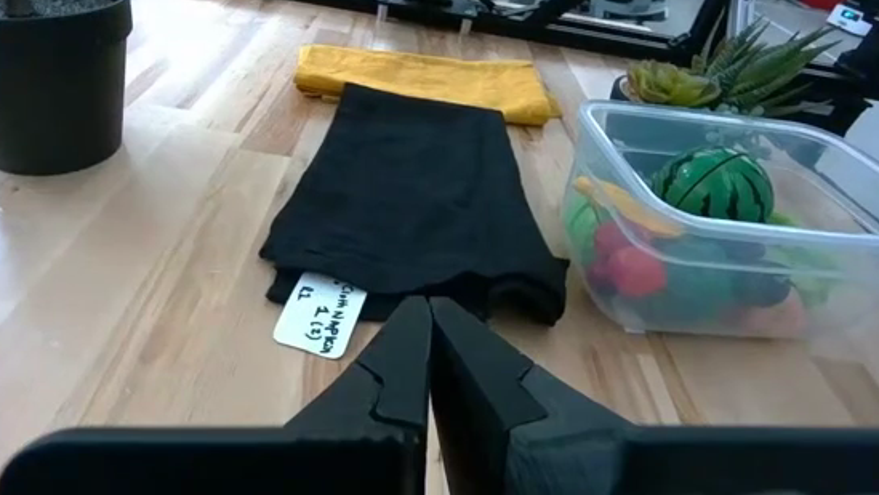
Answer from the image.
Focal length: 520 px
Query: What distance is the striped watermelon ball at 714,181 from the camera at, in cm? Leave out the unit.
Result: 28.0
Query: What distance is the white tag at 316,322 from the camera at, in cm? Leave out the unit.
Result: 25.2
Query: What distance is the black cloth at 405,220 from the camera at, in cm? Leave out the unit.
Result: 31.7
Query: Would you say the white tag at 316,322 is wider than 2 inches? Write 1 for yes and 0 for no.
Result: 0
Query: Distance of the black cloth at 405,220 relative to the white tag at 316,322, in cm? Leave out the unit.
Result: 9.5
